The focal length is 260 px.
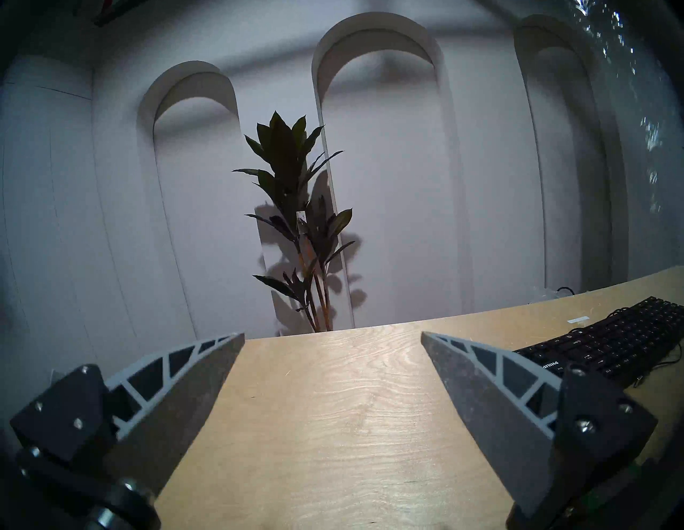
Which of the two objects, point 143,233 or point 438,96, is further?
point 143,233

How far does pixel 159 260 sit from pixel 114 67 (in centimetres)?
165.0

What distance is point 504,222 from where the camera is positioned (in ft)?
5.114

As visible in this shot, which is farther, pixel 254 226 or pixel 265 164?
pixel 254 226

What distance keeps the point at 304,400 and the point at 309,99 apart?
1.677 metres

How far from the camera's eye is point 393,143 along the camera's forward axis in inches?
67.24

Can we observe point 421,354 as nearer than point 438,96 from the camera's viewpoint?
Yes

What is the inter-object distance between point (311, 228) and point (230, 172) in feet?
2.749

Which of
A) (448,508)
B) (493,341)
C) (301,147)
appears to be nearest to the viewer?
(448,508)

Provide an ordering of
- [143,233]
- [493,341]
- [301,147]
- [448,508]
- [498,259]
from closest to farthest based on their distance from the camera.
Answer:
[448,508] → [493,341] → [301,147] → [498,259] → [143,233]

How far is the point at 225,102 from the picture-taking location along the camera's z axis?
1745mm

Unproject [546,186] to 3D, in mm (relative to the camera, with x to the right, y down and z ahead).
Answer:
(1500, -560, 1675)

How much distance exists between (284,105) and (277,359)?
5.233 ft

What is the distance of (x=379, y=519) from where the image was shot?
0.576 ft

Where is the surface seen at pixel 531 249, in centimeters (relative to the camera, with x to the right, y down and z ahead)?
(125.2, -9.3, 157.2)

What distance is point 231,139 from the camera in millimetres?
1790

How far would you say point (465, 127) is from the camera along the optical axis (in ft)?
4.831

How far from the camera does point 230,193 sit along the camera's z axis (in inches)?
73.39

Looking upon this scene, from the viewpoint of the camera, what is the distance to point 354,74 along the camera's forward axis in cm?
164.2

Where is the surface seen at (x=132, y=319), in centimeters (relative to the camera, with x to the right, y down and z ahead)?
(-172.0, 46.7, 195.1)

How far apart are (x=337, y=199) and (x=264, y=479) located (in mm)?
1722

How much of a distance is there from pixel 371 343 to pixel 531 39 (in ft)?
8.263

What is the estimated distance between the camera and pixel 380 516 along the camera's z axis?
0.179m
